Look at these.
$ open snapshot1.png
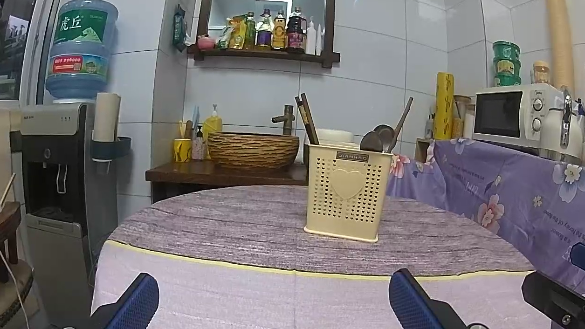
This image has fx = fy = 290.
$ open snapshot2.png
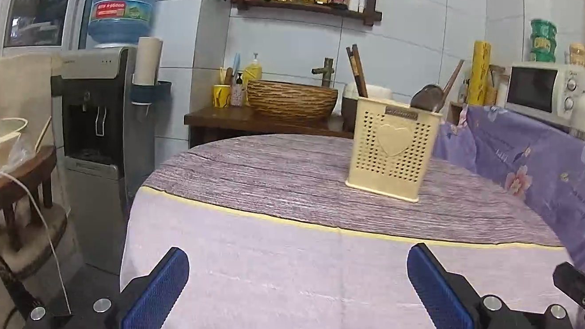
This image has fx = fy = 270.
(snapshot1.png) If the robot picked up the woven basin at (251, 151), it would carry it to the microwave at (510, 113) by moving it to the right in the frame.
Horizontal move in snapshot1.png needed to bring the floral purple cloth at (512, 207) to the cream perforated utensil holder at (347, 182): left.
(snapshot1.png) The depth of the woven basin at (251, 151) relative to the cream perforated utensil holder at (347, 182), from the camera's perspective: farther.
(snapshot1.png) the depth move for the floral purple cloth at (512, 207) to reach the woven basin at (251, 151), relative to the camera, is farther
